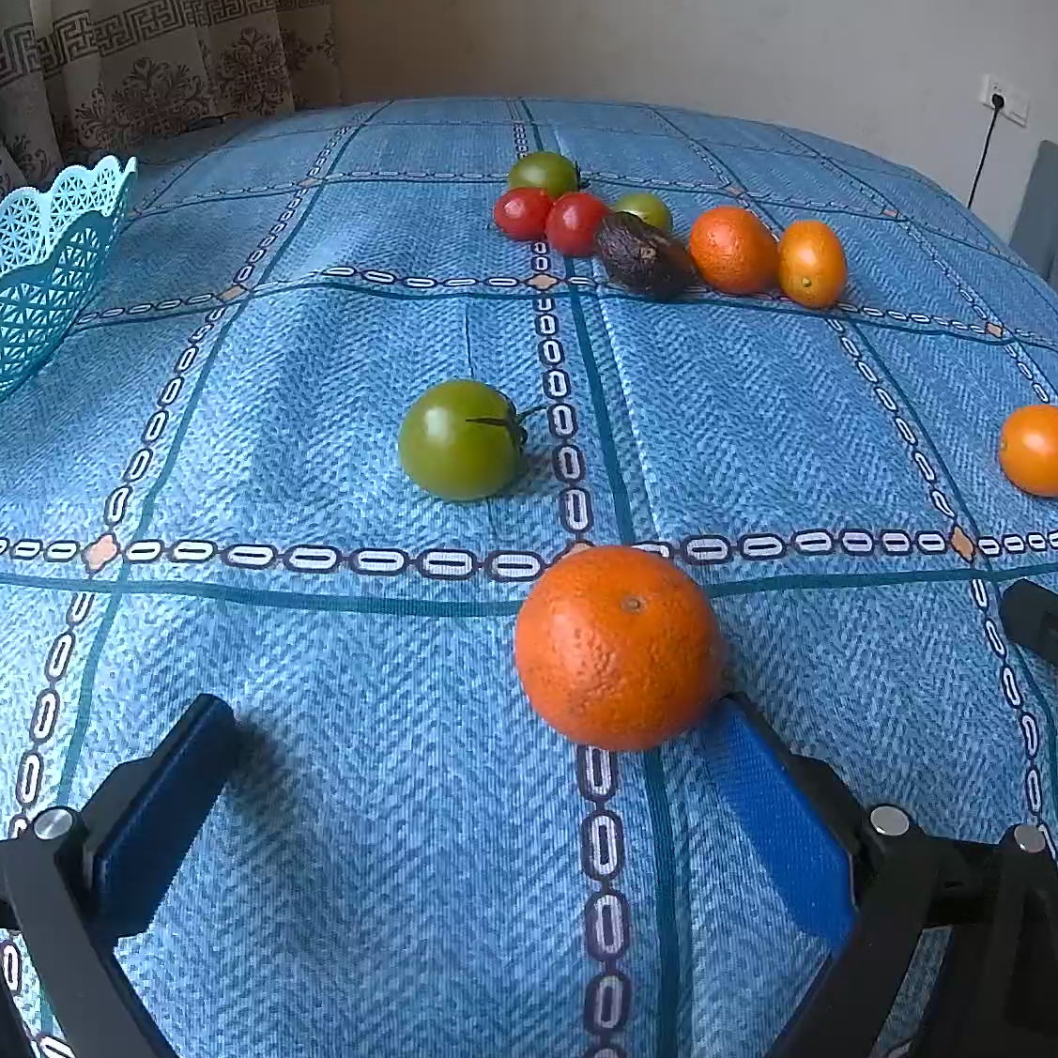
A grasp on the green tomato at (460, 434) requires a jaw opening of about 29 mm.
Relative to the camera, the lattice basket at (32, 248) sits at a depth of 229 mm.
The straight-line distance between the lattice basket at (32, 248) and the green tomato at (460, 434) is 304 mm.
